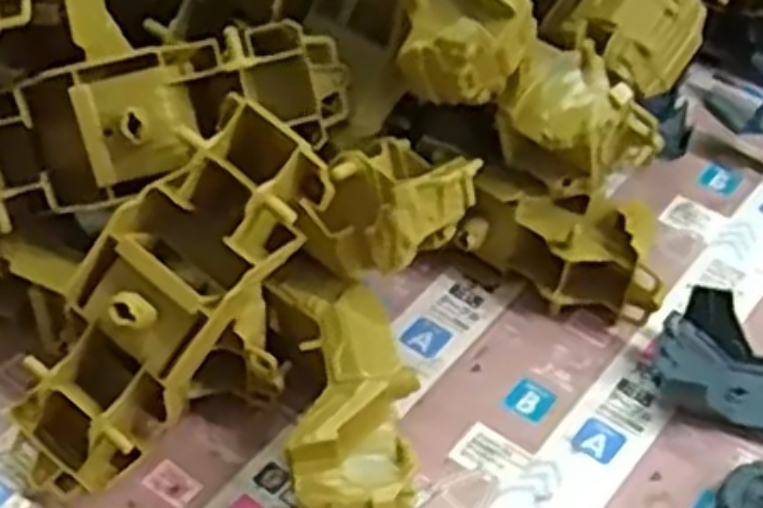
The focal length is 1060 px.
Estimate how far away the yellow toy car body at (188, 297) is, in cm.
42.8
